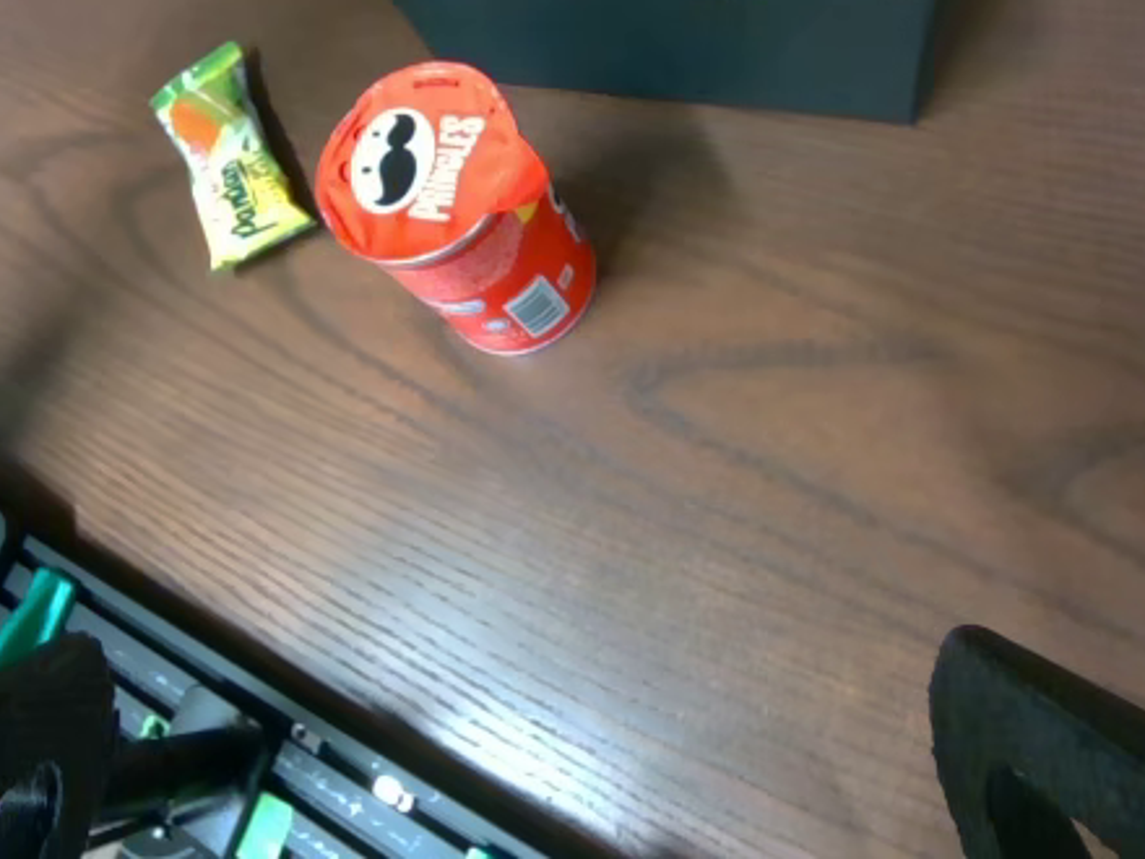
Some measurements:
physical length of the red can - 113 mm
grip width for the red can - 58 mm
proximity winner the red can vs the green packet - the red can
